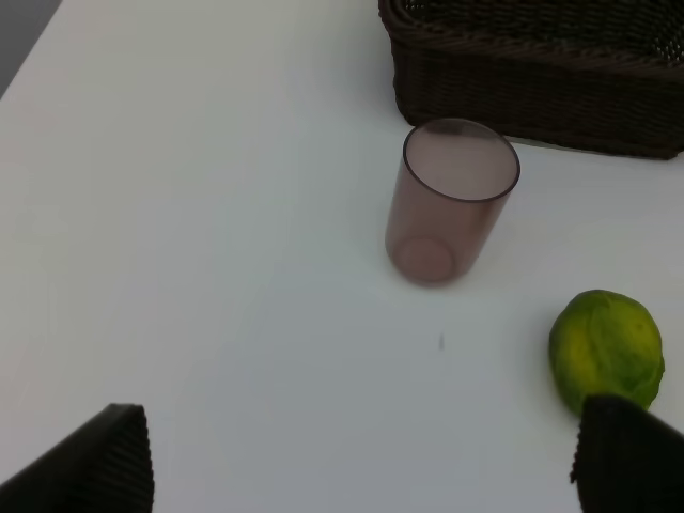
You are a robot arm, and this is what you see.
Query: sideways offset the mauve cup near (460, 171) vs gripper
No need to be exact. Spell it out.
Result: three inches right
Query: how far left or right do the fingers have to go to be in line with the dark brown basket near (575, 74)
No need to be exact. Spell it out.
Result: six inches right
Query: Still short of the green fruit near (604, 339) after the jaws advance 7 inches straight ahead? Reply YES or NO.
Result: YES
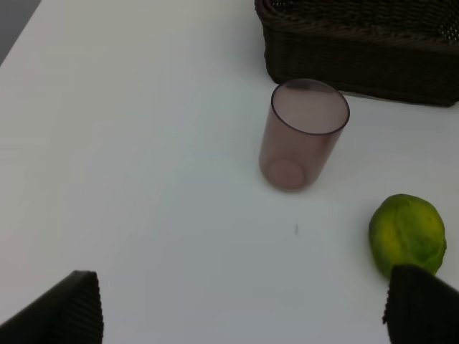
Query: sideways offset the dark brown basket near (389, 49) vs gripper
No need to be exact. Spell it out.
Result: six inches right
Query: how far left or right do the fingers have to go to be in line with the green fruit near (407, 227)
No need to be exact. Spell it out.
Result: six inches right
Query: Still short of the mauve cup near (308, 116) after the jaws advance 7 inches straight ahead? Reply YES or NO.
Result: YES
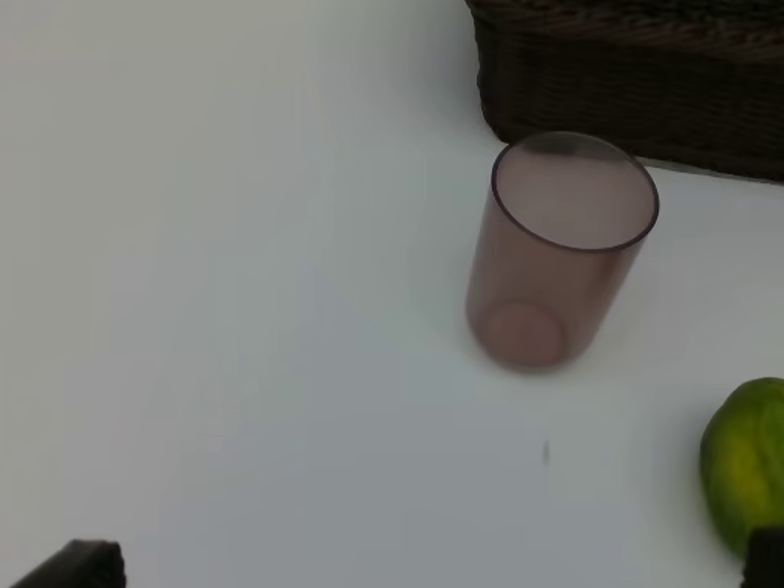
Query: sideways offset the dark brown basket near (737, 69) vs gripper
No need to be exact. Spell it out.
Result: six inches right
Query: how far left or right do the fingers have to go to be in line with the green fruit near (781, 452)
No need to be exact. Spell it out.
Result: six inches right
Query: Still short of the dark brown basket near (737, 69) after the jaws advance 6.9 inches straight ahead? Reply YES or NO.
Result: YES
